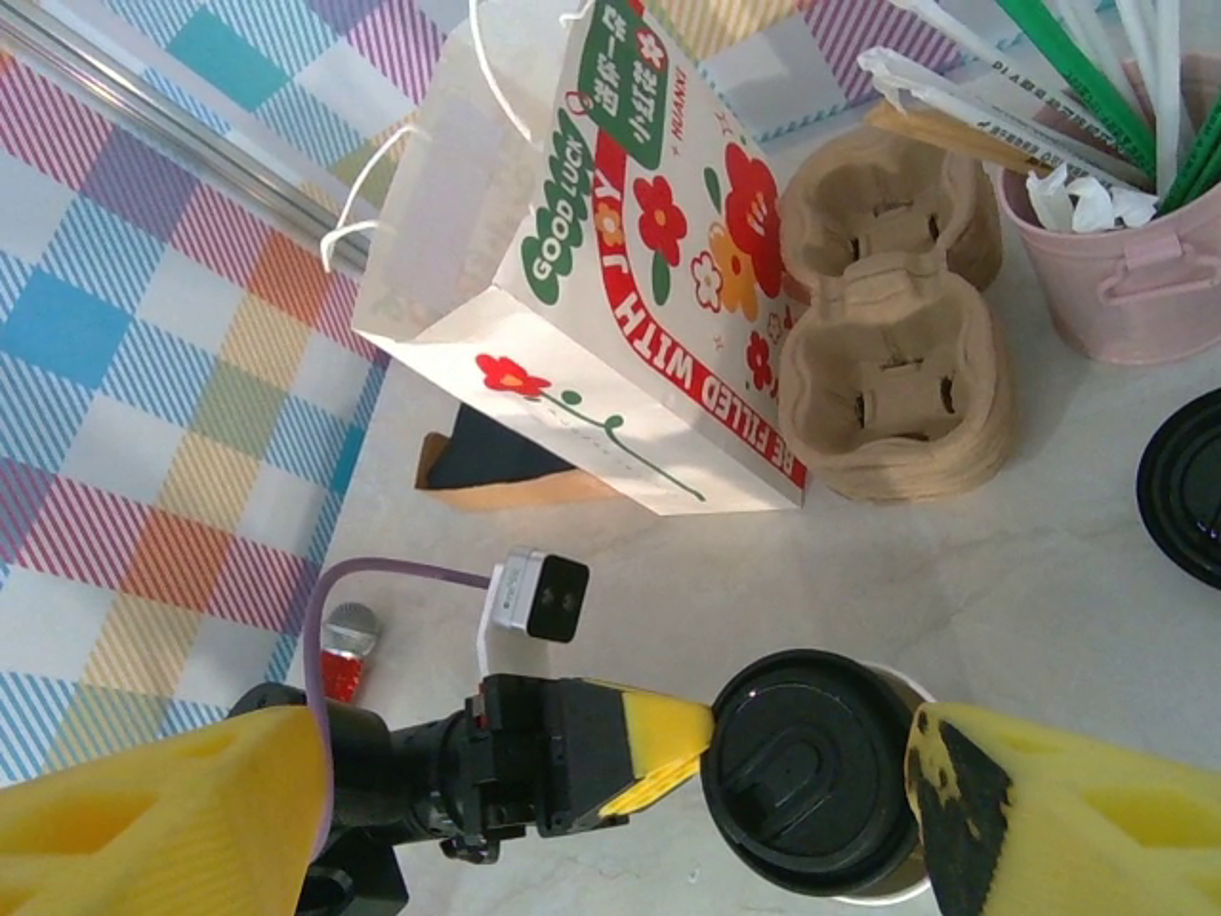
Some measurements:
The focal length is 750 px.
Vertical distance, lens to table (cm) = 42
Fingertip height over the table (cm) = 34
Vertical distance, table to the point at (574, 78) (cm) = 26
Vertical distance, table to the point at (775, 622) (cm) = 0
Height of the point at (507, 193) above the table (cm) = 21
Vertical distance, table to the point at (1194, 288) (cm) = 7
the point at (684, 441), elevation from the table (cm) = 12
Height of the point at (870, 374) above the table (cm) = 6
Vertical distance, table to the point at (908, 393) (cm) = 5
